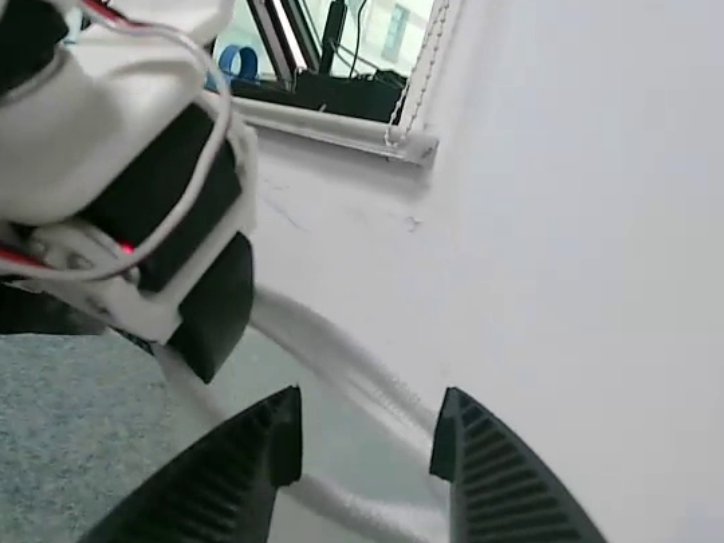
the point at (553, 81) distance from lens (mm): 523
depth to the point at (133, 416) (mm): 429
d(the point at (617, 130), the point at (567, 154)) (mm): 42
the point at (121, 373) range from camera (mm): 481
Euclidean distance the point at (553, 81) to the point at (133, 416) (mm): 431
